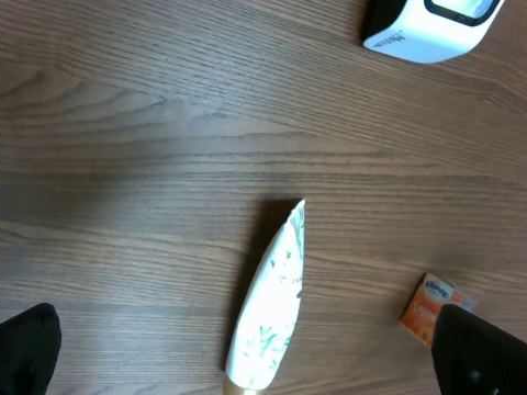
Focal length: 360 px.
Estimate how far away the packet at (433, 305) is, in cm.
44.0
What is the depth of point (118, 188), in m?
0.31
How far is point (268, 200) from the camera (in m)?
0.35
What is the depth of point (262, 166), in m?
0.34
